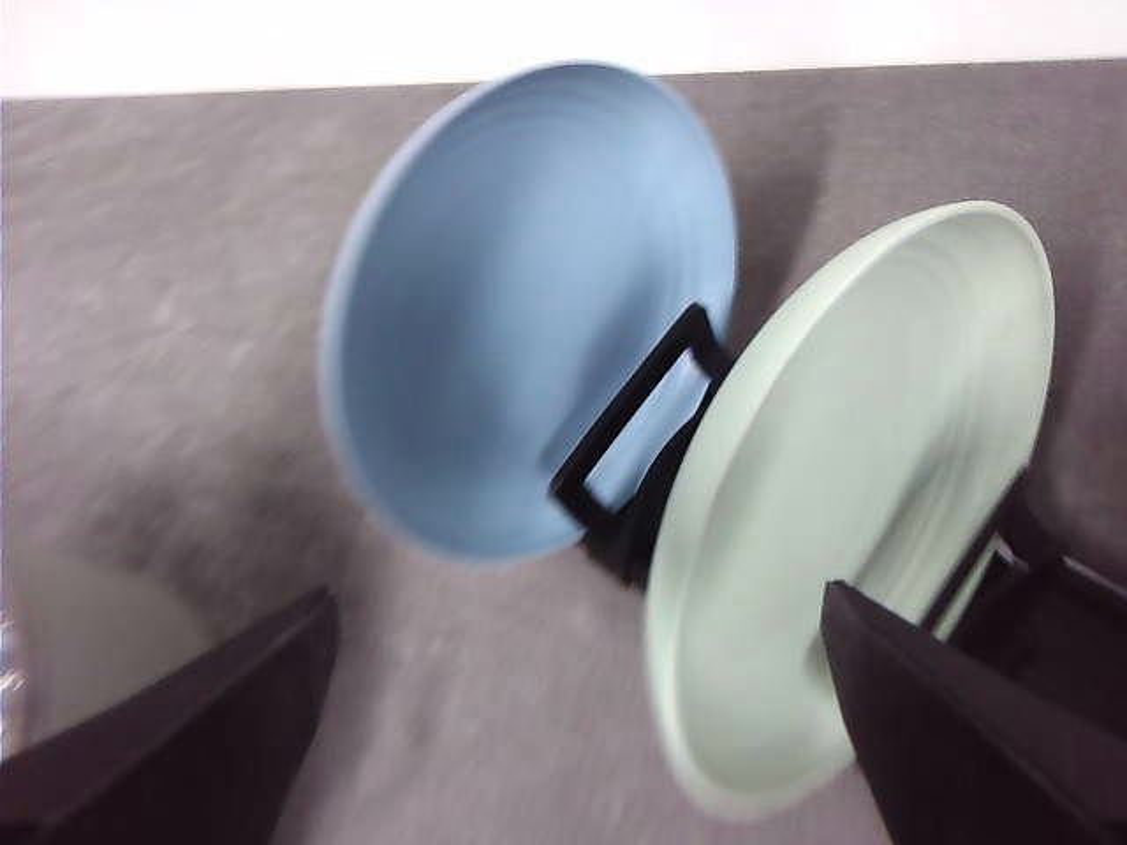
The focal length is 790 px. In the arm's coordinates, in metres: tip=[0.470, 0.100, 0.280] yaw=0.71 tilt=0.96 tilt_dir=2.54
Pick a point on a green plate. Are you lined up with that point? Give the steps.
Green plate: at (846, 530)
Going straight down, the gripper lands at: (742, 758)
Gap right in the image ~ 0.042 m
Gap up in the image ~ 0.078 m
Image right, in the arm's axes = (cos(yaw), sin(yaw)) = (cos(0.71), sin(0.71)) = (0.758, 0.652)
Image up, in the arm's axes = (-sin(yaw), cos(yaw)) = (-0.652, 0.758)
Move = gap right * image right + gap up * image up = 0.042 * (0.758, 0.652) + 0.078 * (-0.652, 0.758) = (-0.019, 0.087) m
Target = tip + move = (0.470, 0.100) + (-0.019, 0.087) = (0.451, 0.187) m
Distance to move = sqrt((-0.019)**2 + 0.087**2) = 0.089 m
Lined up (within 0.02 m)? 0.089 >= 0.02, so no
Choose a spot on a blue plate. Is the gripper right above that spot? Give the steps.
Blue plate: at (530, 300)
Going straight down, the gripper lands at: (742, 758)
Gap right in the image ~ -0.067 m
Gap up in the image ~ 0.178 m
Image right, in the arm's axes = (cos(yaw), sin(yaw)) = (cos(0.71), sin(0.71)) = (0.758, 0.652)
Image up, in the arm's axes = (-sin(yaw), cos(yaw)) = (-0.652, 0.758)
Move = gap right * image right + gap up * image up = -0.067 * (0.758, 0.652) + 0.178 * (-0.652, 0.758) = (-0.167, 0.091) m
Target = tip + move = (0.470, 0.100) + (-0.167, 0.091) = (0.303, 0.191) m
Distance to move = sqrt((-0.167)**2 + 0.091**2) = 0.190 m
Lined up (within 0.02 m)? 0.190 >= 0.02, so no
